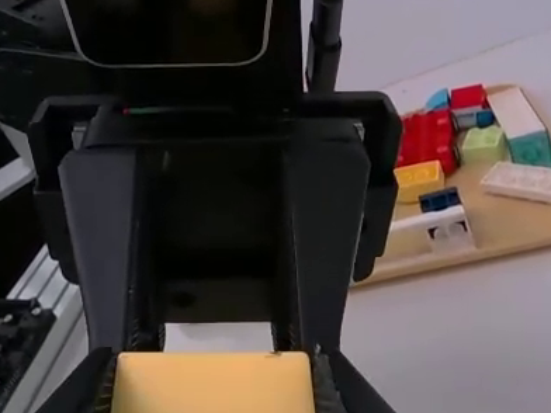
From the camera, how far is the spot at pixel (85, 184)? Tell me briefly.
The camera is separated from the spot at pixel (85, 184) by 12.2 cm.
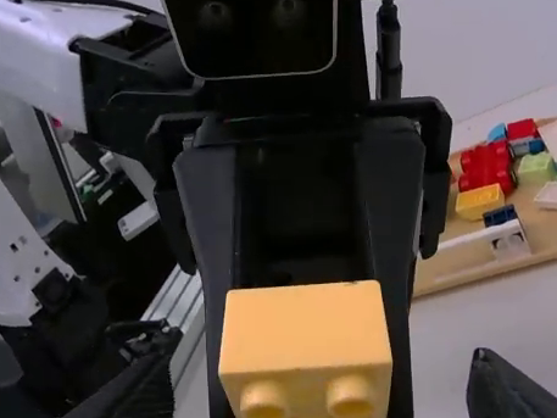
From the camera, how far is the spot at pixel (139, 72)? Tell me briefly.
The camera is separated from the spot at pixel (139, 72) by 23.4 cm.
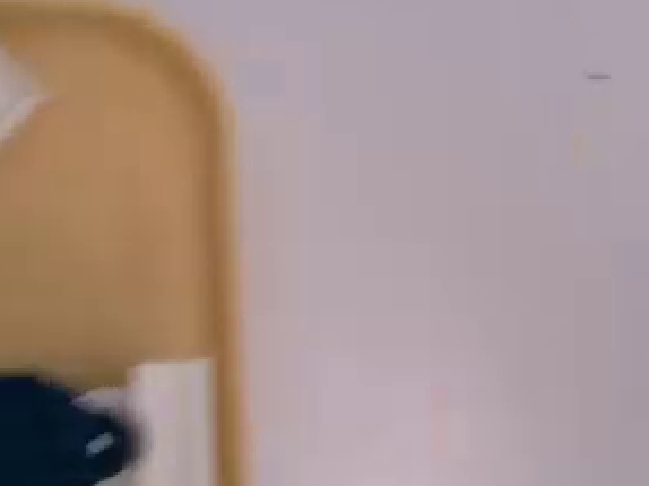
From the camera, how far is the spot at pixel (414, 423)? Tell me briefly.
The camera is separated from the spot at pixel (414, 423) by 23.4 cm.
